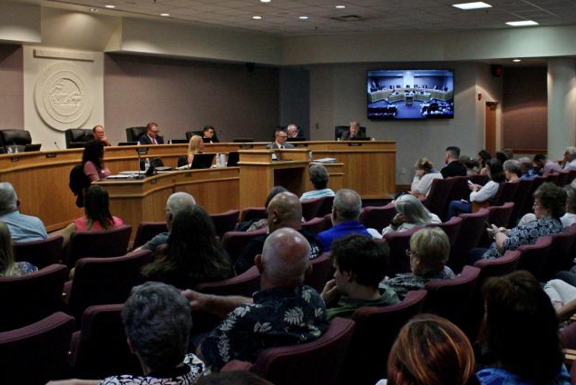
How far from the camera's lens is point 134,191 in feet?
24.1

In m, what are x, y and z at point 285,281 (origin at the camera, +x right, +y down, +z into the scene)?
(-0.01, 0.36, 2.72)

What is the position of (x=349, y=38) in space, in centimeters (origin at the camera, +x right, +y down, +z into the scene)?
(152, -380, 1599)

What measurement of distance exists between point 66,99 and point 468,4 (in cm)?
793

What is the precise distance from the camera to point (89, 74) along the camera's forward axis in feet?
44.3

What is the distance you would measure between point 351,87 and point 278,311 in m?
14.8

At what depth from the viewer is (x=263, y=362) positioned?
225 centimetres

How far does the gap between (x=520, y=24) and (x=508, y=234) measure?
1014cm

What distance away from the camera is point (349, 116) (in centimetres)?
1690

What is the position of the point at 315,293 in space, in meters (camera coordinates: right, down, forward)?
(0.11, 0.41, 2.70)

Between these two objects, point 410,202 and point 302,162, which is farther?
point 302,162

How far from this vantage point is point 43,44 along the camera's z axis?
1264cm

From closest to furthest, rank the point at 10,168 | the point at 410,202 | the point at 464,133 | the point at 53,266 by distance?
the point at 53,266 < the point at 410,202 < the point at 10,168 < the point at 464,133

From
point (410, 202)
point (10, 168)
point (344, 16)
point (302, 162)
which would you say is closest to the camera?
point (410, 202)

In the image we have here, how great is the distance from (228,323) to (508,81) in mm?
17414

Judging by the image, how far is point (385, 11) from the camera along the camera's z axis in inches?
488

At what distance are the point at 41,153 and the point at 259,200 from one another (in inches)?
122

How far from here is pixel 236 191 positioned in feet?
32.1

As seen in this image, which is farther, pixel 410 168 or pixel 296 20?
pixel 410 168

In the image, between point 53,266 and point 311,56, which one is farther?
point 311,56

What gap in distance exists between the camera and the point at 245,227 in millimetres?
5538

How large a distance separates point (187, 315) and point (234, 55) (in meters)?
13.9

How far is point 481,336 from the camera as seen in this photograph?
2210 mm
